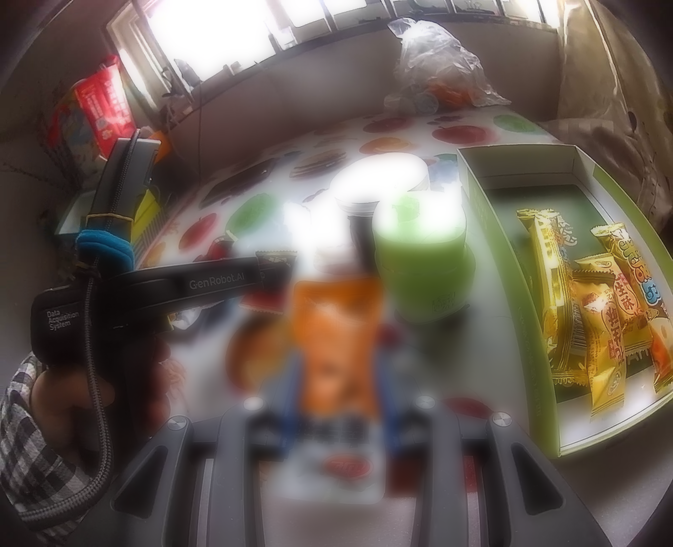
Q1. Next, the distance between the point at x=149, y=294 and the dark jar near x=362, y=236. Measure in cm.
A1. 14.0 cm

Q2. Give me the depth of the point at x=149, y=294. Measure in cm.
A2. 8.3 cm

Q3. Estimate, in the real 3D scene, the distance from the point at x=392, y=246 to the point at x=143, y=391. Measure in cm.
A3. 14.5 cm

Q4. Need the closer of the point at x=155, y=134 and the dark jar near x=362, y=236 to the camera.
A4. The dark jar near x=362, y=236

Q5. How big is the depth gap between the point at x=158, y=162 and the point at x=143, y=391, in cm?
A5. 42.3 cm

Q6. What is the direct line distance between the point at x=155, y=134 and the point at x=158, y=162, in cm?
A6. 8.8 cm

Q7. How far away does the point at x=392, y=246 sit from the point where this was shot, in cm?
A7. 11.4 cm

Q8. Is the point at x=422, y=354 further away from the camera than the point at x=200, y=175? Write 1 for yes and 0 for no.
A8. 0

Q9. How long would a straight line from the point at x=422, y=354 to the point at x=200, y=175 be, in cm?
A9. 72.8 cm

